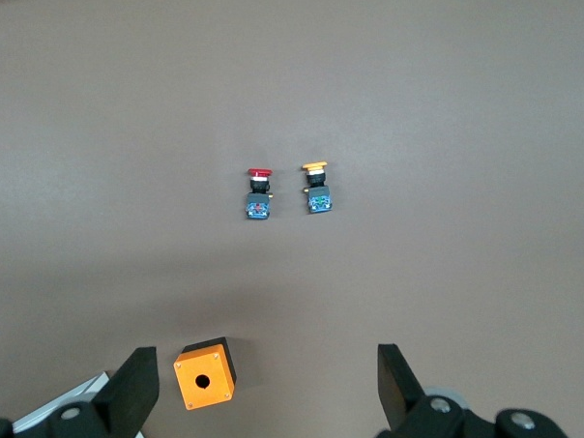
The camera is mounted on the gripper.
Operator: Along the viewing direction, how far away is the spot at pixel x=187, y=167? Use a full sentence.
Robot: Relative to the camera, the spot at pixel x=187, y=167 sits at a depth of 603 millimeters.
Operator: What distance separates the spot at pixel x=390, y=222 from the camera? Use a full sentence.
Robot: Relative to the camera, the spot at pixel x=390, y=222 sits at a depth of 612 millimeters.
Operator: Compute the depth of the spot at pixel x=338, y=190 in camera coordinates. Use a full sentence.
Robot: In this image, the depth of the spot at pixel x=338, y=190 is roughly 608 millimeters.
Operator: The spot at pixel x=230, y=223 — depth? Use a full sentence.
Robot: The camera sees the spot at pixel x=230, y=223 at a depth of 611 millimeters.
Operator: The spot at pixel x=251, y=194 to the spot at pixel x=390, y=222, how far? Use a full sentence.
Robot: The Euclidean distance from the spot at pixel x=251, y=194 to the spot at pixel x=390, y=222 measures 229 millimeters.
Operator: Give me the depth of the spot at pixel x=251, y=194. Use a full sentence.
Robot: From the look of it, the spot at pixel x=251, y=194 is 581 millimeters from the camera.
Operator: From the camera, how far is the spot at pixel x=41, y=266? Use a full sentence.
Robot: Looking through the camera, the spot at pixel x=41, y=266 is about 613 millimeters away.
Operator: Depth to the spot at pixel x=25, y=351, please. Use a full sentence.
Robot: Along the camera's viewing axis, the spot at pixel x=25, y=351 is 624 millimeters out.
